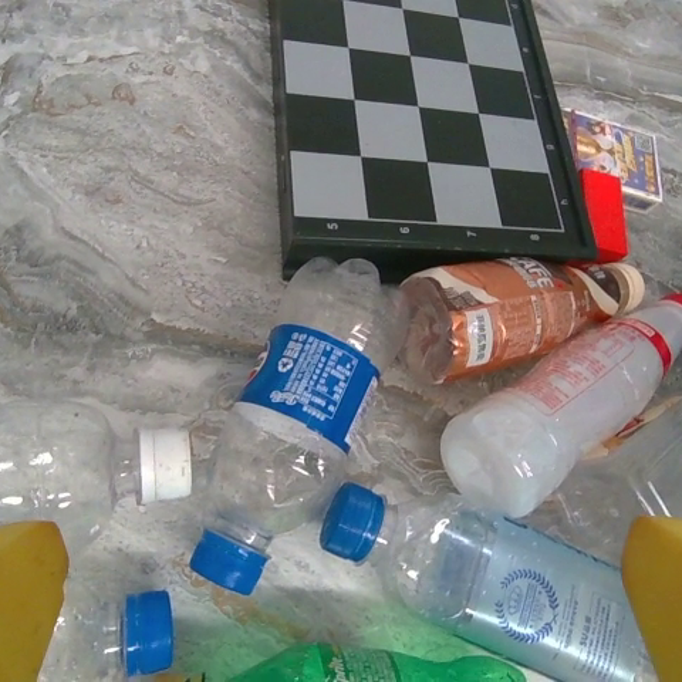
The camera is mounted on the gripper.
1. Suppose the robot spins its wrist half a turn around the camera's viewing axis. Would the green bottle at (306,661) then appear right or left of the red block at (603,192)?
Right
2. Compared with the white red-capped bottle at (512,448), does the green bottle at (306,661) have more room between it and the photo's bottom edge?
No
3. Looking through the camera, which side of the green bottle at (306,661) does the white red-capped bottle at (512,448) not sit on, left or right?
Left
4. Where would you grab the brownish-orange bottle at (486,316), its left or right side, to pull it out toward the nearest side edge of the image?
Right
